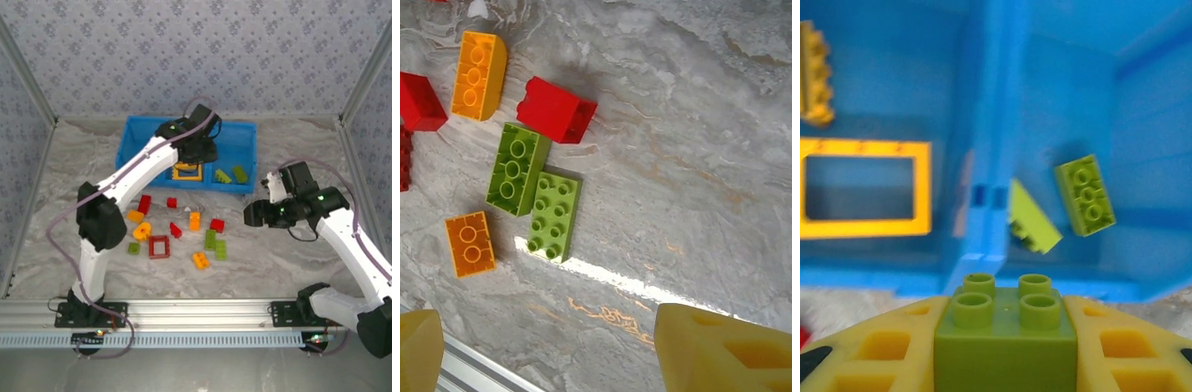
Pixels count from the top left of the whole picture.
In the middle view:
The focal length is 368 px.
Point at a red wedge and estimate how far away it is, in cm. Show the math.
Position in the image: (419, 100)
Opposite edges: (401, 71), (431, 131)
Size in pixels = √((431 − 401)² + (131 − 71)²) = 67 px
True size ≈ 5.5 cm
Depth = focal length × true size / size in pixels = 368 × 5.5 / 67 = 30.2 cm
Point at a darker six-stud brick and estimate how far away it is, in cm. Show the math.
Position in the image: (517, 168)
Opposite edges: (494, 163), (539, 177)
Size in pixels = √((539 − 494)² + (177 − 163)²) = 47 px
True size ≈ 3.7 cm
Depth = focal length × true size / size in pixels = 368 × 3.7 / 47 = 29.0 cm
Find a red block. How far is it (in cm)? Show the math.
Position in the image: (558, 109)
Opposite edges: (523, 98), (586, 127)
Size in pixels = √((586 − 523)² + (127 − 98)²) = 69 px
True size ≈ 4.8 cm
Depth = focal length × true size / size in pixels = 368 × 4.8 / 69 = 25.6 cm
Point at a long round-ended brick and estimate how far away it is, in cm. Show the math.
Position in the image: (479, 75)
Opposite edges: (473, 119), (487, 33)
Size in pixels = √((487 − 473)² + (119 − 33)²) = 87 px
True size ≈ 6.4 cm
Depth = focal length × true size / size in pixels = 368 × 6.4 / 87 = 27.1 cm
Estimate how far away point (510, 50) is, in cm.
28.5
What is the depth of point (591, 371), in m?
0.276
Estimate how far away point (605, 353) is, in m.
0.269
